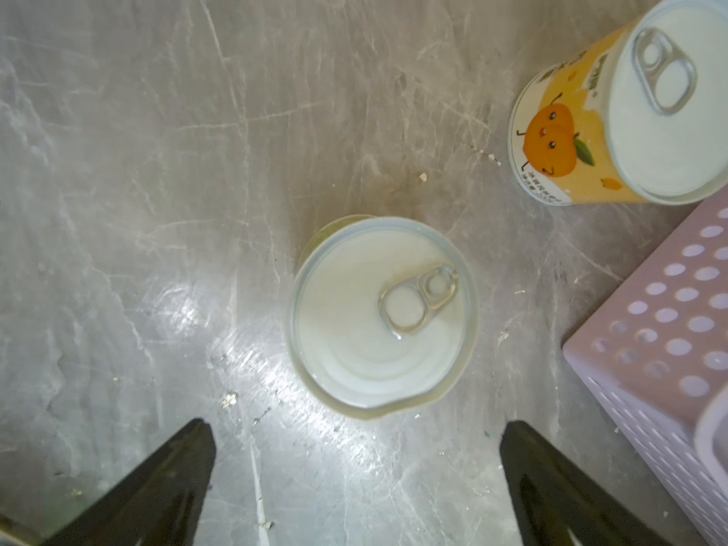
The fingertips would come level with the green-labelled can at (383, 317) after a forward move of 3.3 centimetres.
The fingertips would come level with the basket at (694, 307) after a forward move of 6.3 centimetres.
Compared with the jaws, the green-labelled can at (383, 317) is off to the right.
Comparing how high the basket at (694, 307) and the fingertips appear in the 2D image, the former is higher.
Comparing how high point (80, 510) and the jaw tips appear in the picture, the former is lower.
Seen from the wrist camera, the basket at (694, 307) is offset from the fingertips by 16.9 centimetres to the right.
